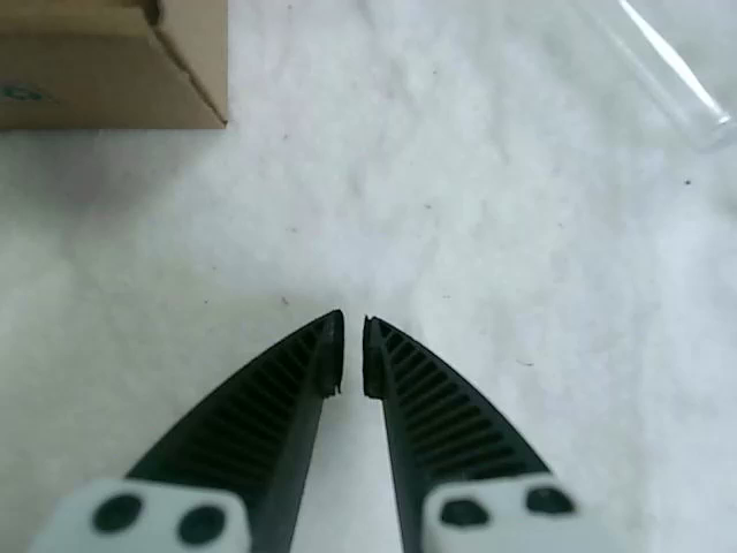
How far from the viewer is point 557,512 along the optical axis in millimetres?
78

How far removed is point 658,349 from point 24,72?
17.5cm

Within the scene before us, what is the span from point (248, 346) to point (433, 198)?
0.226ft

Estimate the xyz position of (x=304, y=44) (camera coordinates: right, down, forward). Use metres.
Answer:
(-0.022, -0.068, 0.153)

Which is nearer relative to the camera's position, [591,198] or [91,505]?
[91,505]

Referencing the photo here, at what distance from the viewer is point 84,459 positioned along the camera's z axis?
145mm

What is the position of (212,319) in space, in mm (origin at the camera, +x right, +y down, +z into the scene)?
(-47, 12, 149)

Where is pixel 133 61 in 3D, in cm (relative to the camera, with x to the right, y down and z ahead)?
(-5.0, -4.4, 10.7)

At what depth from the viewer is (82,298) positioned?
14.9cm

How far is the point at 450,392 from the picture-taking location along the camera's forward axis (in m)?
0.106

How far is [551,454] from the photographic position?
0.488 feet

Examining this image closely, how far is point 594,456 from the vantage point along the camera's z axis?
0.488 feet

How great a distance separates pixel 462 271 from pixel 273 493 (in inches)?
3.48

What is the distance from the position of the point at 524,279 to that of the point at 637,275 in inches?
1.32

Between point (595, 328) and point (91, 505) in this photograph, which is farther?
point (595, 328)

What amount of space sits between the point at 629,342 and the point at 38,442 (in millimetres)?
171

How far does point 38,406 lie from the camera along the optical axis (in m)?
0.146

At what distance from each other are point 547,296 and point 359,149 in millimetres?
70

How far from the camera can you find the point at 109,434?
14.6 cm

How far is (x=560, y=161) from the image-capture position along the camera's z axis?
0.156m
